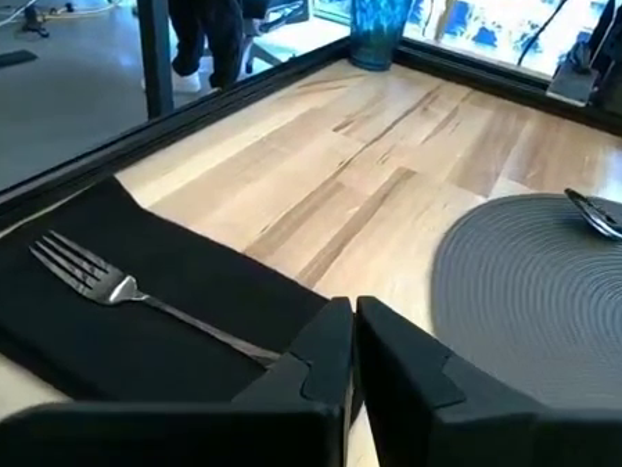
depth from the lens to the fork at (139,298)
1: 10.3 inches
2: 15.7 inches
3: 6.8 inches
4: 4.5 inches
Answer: 1
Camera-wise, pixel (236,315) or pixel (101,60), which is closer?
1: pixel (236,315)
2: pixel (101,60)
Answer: 1
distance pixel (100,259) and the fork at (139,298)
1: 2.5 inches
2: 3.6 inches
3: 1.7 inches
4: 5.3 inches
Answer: 3
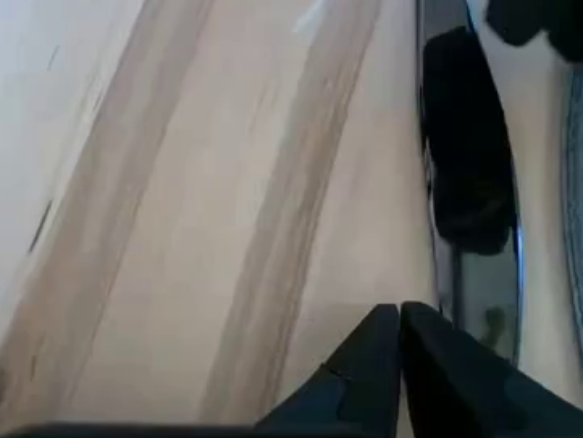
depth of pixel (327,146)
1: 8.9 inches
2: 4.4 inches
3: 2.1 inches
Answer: 2
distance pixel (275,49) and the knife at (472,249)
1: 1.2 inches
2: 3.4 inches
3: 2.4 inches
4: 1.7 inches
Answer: 3
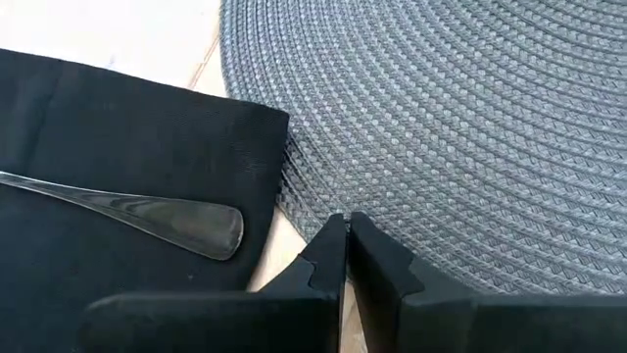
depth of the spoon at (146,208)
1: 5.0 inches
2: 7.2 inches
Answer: 1
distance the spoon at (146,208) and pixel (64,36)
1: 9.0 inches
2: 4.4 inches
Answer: 2
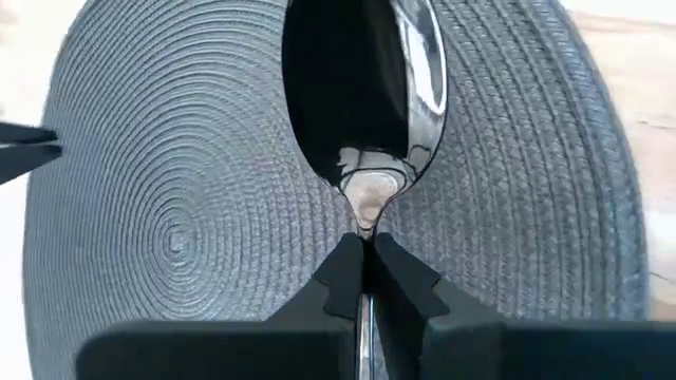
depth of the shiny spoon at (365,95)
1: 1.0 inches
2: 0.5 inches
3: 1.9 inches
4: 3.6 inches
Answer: 4
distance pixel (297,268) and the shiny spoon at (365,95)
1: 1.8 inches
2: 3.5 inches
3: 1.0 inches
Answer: 2
